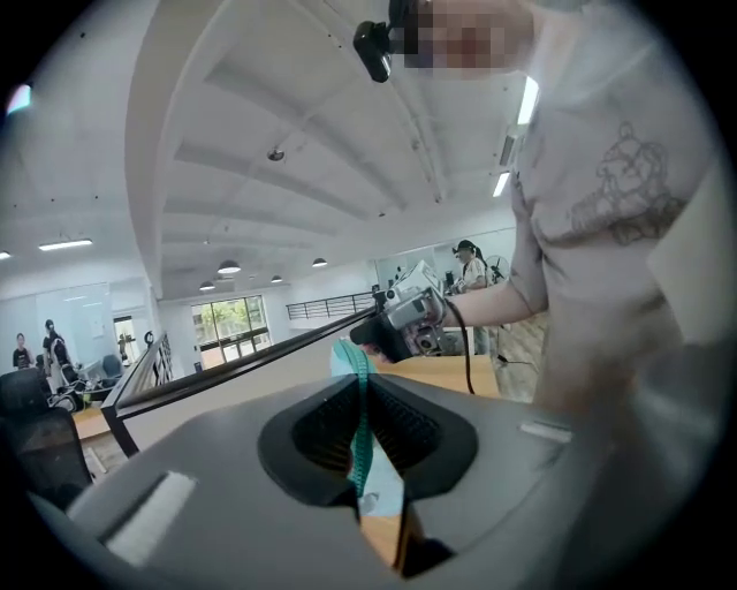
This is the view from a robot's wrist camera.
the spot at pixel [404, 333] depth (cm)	25
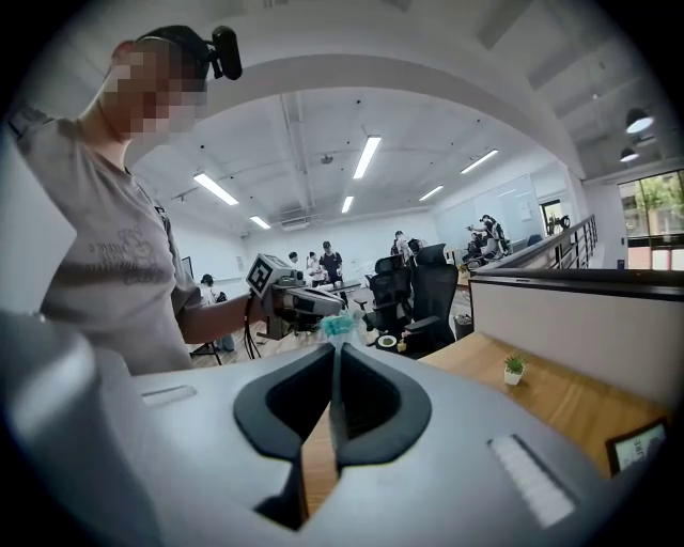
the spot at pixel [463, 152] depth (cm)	345
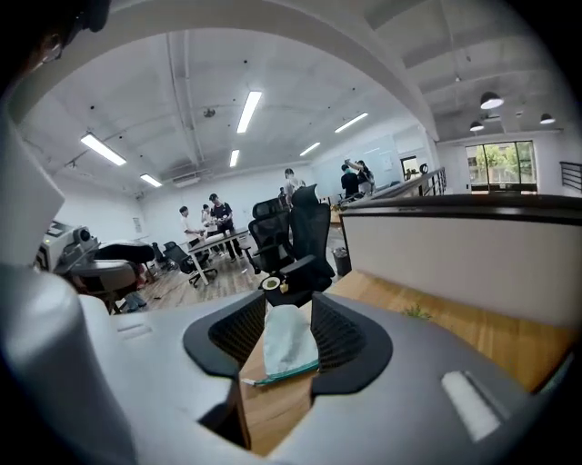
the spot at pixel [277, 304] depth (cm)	92
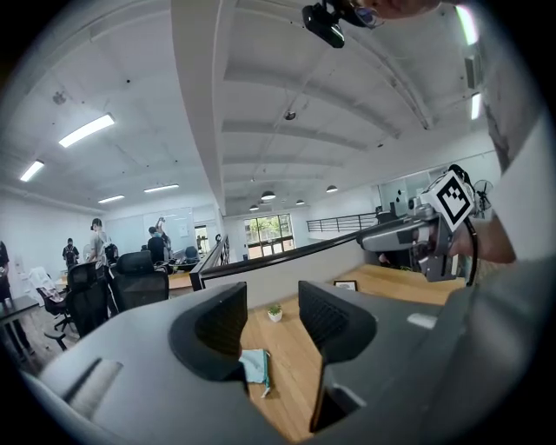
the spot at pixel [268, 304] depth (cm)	73
